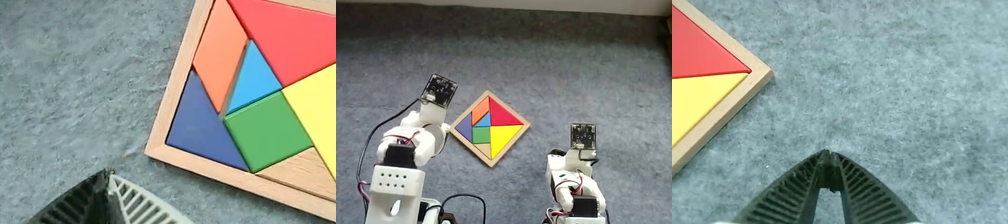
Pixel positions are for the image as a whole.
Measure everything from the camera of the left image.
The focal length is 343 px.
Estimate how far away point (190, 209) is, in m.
0.202
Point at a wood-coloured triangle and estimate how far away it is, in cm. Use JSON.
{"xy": [301, 174], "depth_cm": 18.5}
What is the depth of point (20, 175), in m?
0.230
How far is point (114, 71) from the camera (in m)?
0.227
